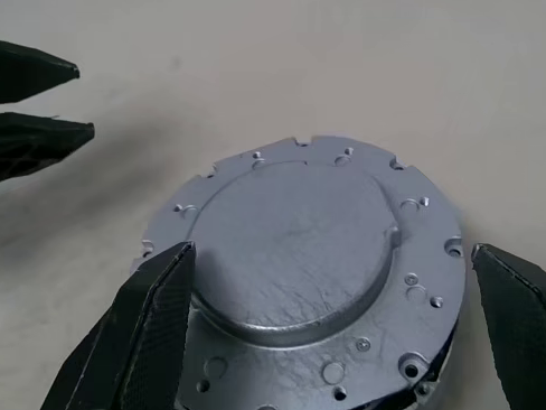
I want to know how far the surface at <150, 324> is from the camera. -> The camera is 2.9 inches from the surface at <150, 324>.
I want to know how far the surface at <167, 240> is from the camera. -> The camera is 4.8 inches from the surface at <167, 240>.
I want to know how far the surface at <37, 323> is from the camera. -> The camera is 6.3 inches from the surface at <37, 323>.
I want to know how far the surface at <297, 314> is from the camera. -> The camera is 3.5 inches from the surface at <297, 314>.
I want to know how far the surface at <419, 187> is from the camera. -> The camera is 4.5 inches from the surface at <419, 187>.
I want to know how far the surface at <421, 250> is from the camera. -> The camera is 4.0 inches from the surface at <421, 250>.
